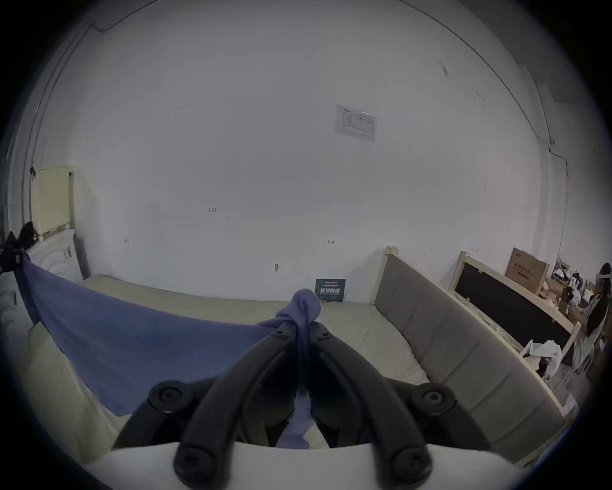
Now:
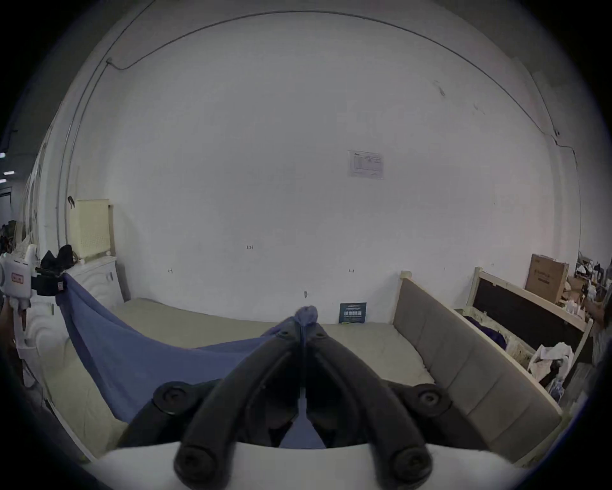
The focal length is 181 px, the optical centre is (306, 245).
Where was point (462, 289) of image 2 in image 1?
[445, 272]
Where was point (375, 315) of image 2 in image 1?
[354, 294]
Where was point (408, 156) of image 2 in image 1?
[403, 122]
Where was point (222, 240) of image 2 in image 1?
[181, 202]
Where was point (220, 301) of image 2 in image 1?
[180, 275]
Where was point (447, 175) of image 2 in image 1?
[442, 150]
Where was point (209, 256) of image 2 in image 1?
[166, 221]
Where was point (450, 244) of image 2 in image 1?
[439, 223]
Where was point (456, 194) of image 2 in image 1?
[449, 171]
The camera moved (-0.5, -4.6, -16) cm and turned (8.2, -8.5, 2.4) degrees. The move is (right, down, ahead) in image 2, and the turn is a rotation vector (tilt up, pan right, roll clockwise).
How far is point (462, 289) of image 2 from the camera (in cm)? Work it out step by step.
In image 1: (445, 272)
Lens distortion: too large to triangulate
Depth by eye ≈ 109.4 cm
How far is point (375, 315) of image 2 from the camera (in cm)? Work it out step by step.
In image 1: (354, 294)
Lens distortion: too large to triangulate
Depth by eye ≈ 109.9 cm
